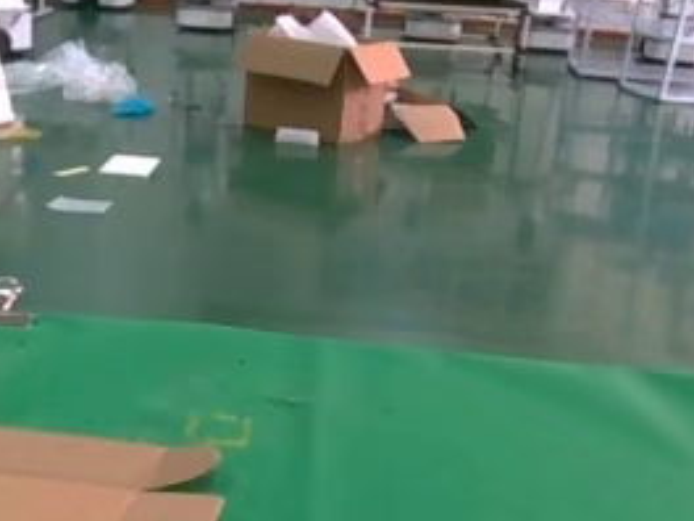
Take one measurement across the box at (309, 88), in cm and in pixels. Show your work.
Physical size ≈ 55.1 cm
Edge pixels: (248, 83), (384, 95)
Size in the image = √((384 - 248)² + (95 - 83)²) = 137 px
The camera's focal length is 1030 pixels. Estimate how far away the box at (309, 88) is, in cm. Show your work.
Distance = focal length × physical size / size in the image = 1030 × 55.1 / 137 = 414.3 cm
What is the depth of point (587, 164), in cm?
401.3
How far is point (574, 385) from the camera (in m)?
0.705
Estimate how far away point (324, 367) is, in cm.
71.6
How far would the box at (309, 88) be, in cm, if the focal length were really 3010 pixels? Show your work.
Distance = focal length × physical size / size in the image = 3010 × 55.1 / 137 = 1210.6 cm
